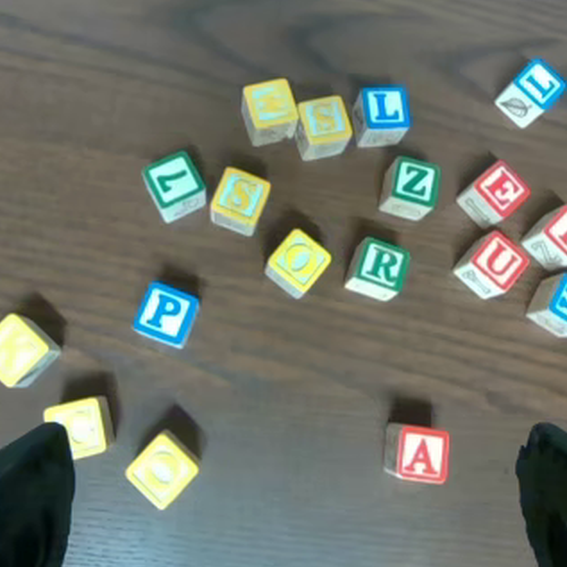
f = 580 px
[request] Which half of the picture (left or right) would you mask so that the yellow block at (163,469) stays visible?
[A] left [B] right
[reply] [B]
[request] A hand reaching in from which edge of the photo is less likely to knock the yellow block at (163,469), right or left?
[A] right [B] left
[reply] [A]
